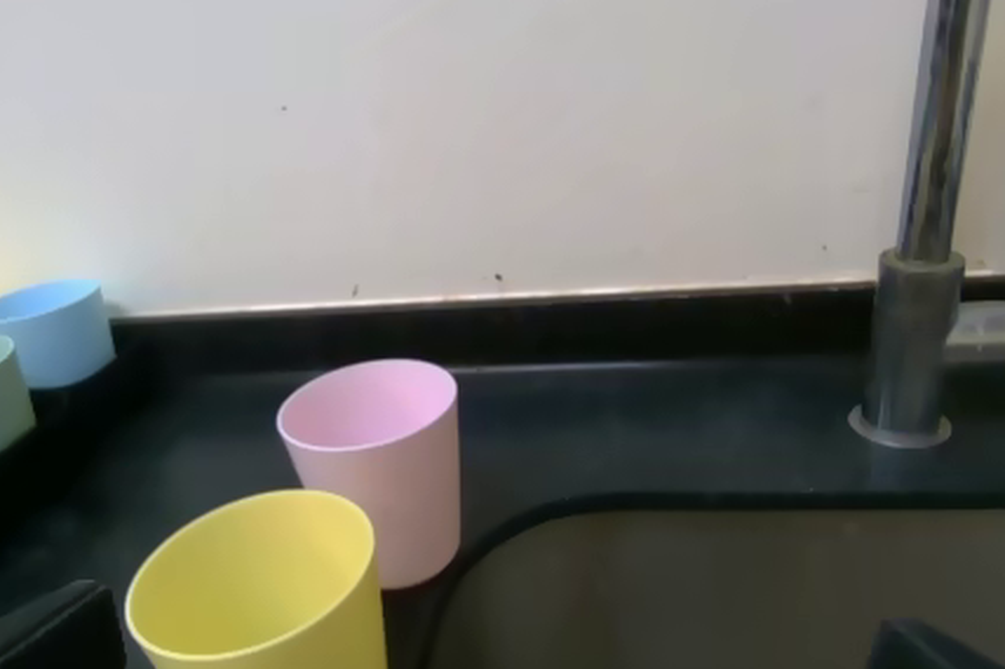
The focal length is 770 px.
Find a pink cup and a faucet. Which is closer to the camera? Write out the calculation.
Pink cup: pixel (372, 468), depth: about 29.9 cm
Faucet: pixel (928, 200), depth: about 35.3 cm
Comparison: 29.9 < 35.3
Answer: pink cup
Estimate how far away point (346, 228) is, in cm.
51.7
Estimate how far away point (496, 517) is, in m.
0.369
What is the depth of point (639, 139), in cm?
46.7
